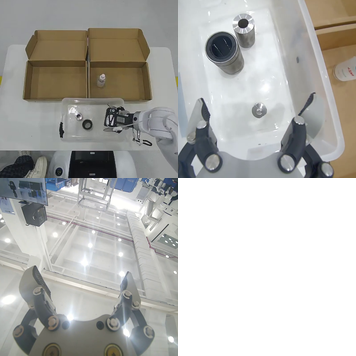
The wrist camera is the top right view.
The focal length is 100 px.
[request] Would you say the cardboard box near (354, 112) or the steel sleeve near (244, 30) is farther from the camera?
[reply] cardboard box
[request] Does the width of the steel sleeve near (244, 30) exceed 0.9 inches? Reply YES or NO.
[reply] YES.
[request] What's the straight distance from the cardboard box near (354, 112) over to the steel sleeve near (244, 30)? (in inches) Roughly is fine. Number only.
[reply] 11
